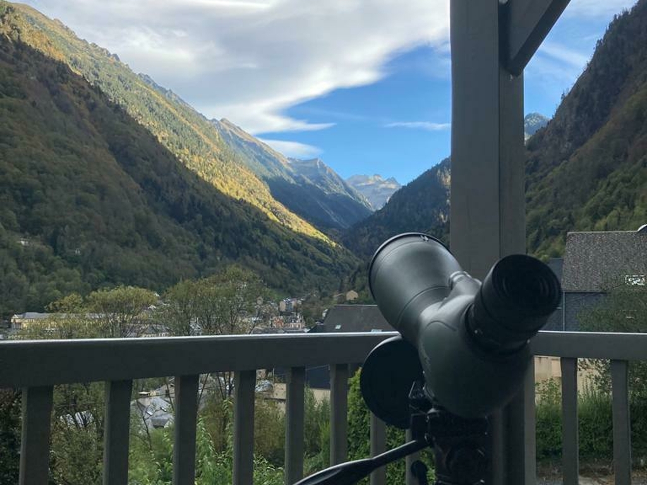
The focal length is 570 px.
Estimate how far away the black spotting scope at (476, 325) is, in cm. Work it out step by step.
Edges: (369, 289), (560, 289)
Real size ≈ 21.0 cm
Size in pixels = 560 - 369 = 191 px
Depth = focal length * real size / size in pixels = 570 * 21.0 / 191 = 62.7 cm
